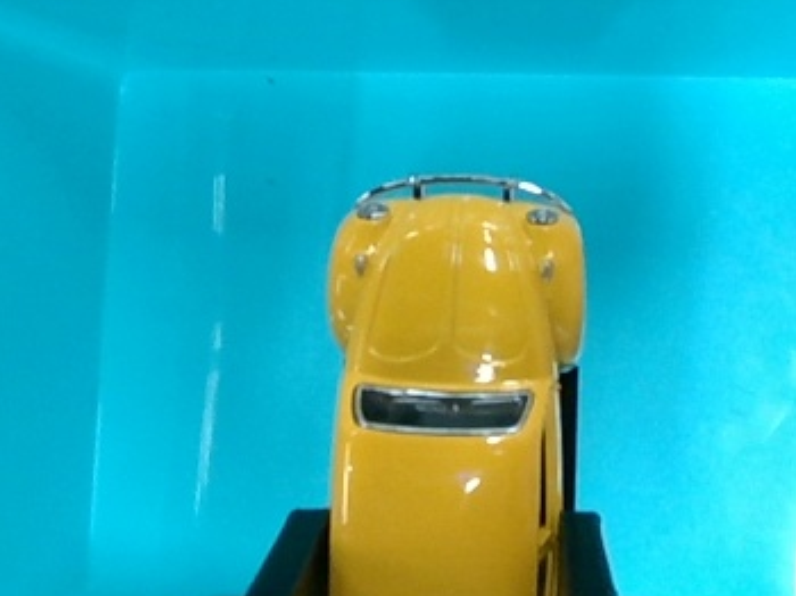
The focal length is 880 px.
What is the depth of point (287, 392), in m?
0.342
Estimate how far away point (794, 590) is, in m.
0.294
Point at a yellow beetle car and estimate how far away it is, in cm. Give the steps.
Pixel: (458, 292)
Opposite edges: (333, 468), (562, 471)
Span in the image = sqrt((562 - 333)^2 + (471 - 468)^2) = 229 px
Real span: about 4.1 cm
Depth = focal length * real span / span in the image = 880 * 4.1 / 229 = 15.8 cm
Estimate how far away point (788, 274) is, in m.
0.296
